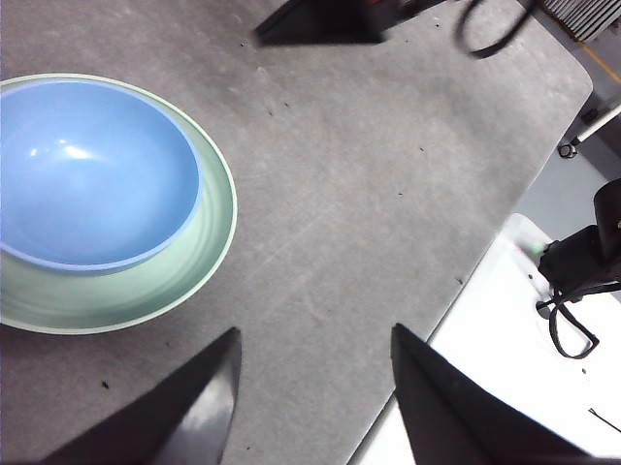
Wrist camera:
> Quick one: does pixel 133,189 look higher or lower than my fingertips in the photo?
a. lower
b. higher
b. higher
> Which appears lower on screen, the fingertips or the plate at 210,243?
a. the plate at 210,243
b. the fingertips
b. the fingertips
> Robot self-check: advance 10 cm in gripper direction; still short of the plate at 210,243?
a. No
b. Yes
b. Yes
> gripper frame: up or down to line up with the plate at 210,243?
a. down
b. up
a. down
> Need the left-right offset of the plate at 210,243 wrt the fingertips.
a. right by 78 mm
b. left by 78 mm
b. left by 78 mm
